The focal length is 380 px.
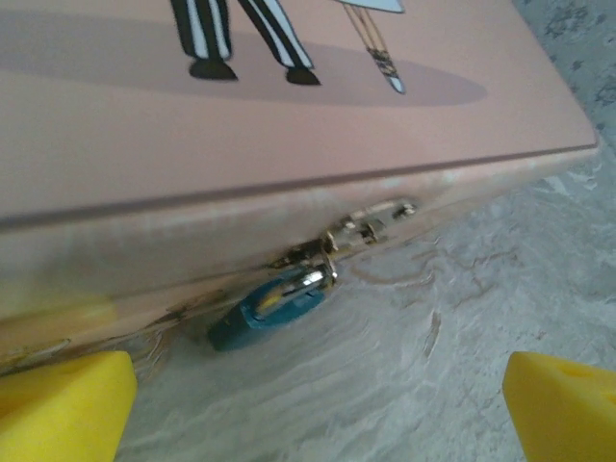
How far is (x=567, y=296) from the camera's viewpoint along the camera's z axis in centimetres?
25.4

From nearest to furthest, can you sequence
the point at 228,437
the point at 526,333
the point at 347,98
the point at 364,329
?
the point at 347,98 < the point at 228,437 < the point at 364,329 < the point at 526,333

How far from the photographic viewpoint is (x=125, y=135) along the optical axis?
3.8cm

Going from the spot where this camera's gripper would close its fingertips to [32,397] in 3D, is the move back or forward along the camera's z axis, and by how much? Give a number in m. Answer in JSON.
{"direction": "back", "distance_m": 0.025}

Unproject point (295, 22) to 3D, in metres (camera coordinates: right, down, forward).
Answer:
(-0.003, -0.035, 0.063)

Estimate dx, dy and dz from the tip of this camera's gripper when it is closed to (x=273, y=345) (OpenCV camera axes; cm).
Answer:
(-1.5, 0.4, 3.6)

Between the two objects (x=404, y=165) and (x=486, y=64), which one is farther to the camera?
(x=486, y=64)

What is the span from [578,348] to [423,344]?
138 mm

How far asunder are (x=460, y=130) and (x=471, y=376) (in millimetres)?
136

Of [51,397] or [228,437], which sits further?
[228,437]

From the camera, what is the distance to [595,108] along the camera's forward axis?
51.5 cm

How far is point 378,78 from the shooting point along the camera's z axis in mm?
70

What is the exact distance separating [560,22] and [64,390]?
664 millimetres

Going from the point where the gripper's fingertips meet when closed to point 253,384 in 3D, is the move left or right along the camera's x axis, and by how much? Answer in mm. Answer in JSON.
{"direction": "left", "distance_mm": 20}

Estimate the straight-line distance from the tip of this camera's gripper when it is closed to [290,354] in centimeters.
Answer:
4.0

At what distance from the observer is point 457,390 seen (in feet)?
0.542

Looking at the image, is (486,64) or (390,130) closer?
(390,130)

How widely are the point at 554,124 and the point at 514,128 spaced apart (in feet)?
0.092

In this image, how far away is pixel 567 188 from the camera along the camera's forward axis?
0.337m

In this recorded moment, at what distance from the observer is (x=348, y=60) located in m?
0.067

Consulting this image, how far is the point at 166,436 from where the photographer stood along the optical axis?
102 millimetres

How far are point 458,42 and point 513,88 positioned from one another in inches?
0.87

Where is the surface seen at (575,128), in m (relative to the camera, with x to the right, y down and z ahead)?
(0.085, -0.034, 0.121)

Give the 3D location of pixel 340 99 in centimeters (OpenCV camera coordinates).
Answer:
(0.4, -2.1, 6.1)

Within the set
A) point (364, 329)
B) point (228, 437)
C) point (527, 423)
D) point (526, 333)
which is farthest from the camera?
point (526, 333)

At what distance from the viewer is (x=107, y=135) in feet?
0.121

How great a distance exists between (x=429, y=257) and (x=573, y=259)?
16.5 cm
